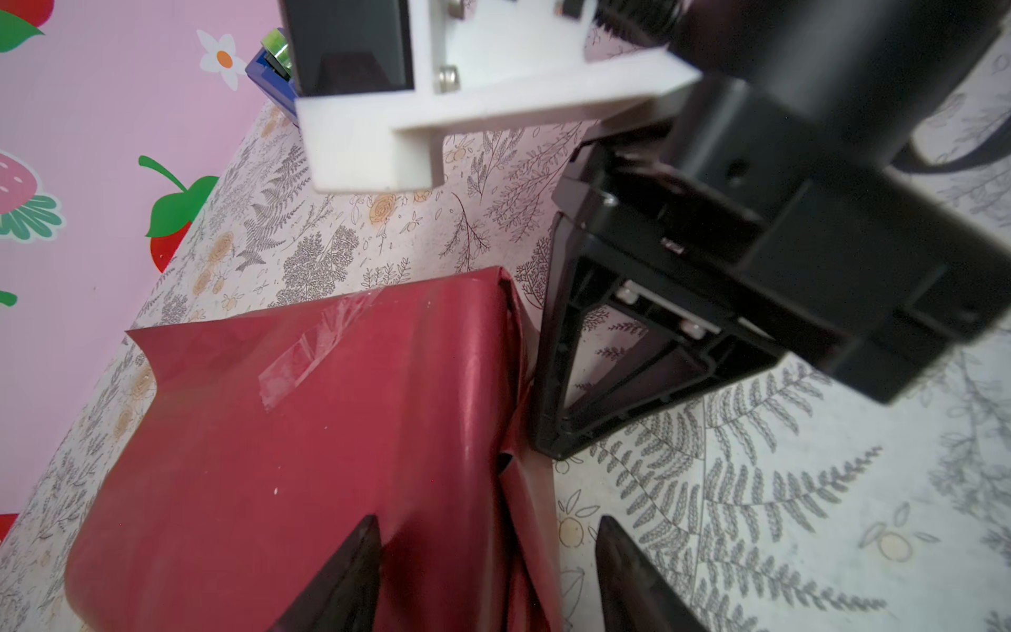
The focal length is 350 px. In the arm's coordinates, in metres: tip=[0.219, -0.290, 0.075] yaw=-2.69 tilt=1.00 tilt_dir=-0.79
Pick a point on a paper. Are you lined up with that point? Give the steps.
Paper: at (328, 437)
Spot straight below the gripper: (487, 536)
Gap right in the image ≈ -0.055 m
Gap up in the image ≈ 0.028 m
Image right, in the arm's axes = (cos(yaw), sin(yaw)) = (cos(-2.69), sin(-2.69)) = (-0.900, -0.436)
Image up, in the arm's axes = (-sin(yaw), cos(yaw)) = (0.436, -0.900)
Move = gap right × image right + gap up × image up = -0.055 × (-0.900, -0.436) + 0.028 × (0.436, -0.900) = (0.062, -0.001) m
New position = tip + move = (0.219, -0.290) + (0.062, -0.001) = (0.281, -0.291) m
Length of the move = √(0.062² + (-0.001)²) = 0.062 m
Lined up (within 0.02 m)? 0.062 ≥ 0.02, so no
